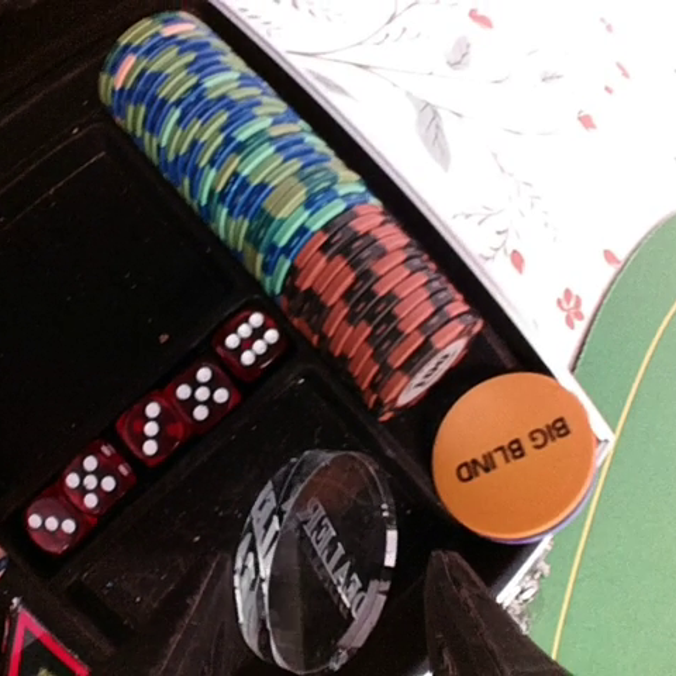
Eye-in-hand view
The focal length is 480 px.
**Question:** Poking the orange round disc so it moves toward the image's vertical centre line: left or right side?
**Answer:** right

**Question:** Mirror this picture across its vertical midline: is the orange round disc now left or right of centre?
**Answer:** left

